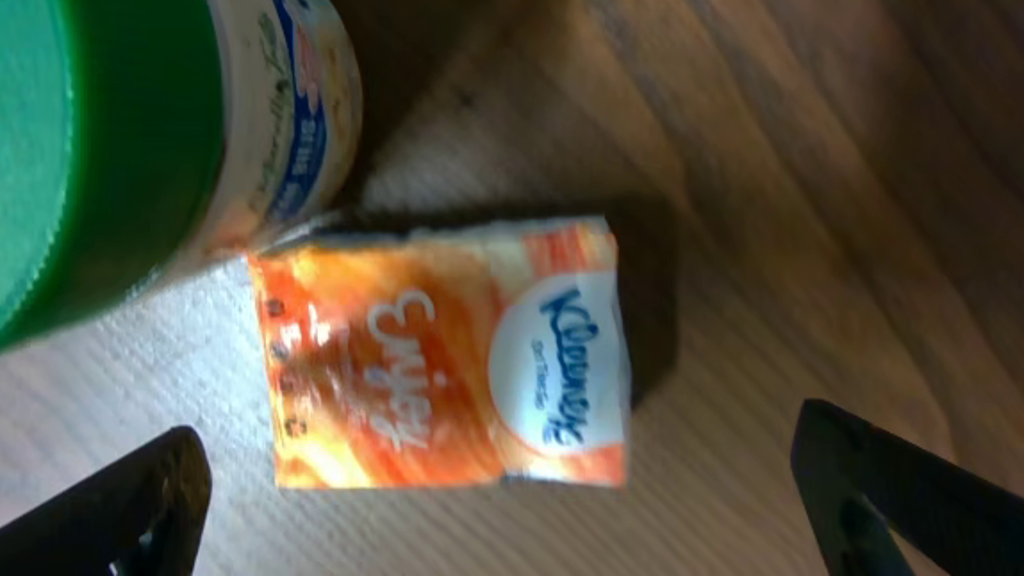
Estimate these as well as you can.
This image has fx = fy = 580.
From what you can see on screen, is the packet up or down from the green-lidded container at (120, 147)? Down.
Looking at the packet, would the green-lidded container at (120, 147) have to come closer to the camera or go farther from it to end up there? Farther.
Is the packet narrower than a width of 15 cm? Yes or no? Yes.
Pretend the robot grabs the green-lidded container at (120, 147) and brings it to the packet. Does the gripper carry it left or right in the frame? Right.
